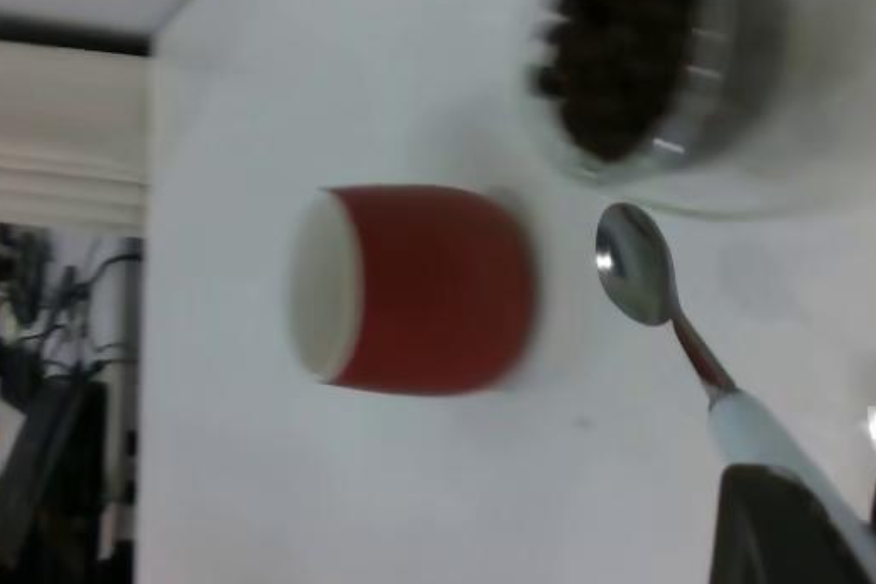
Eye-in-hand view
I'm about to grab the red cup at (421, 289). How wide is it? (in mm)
109
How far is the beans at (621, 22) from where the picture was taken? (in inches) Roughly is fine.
11
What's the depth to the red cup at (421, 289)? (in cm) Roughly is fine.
40
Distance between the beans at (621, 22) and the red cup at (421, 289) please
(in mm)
149
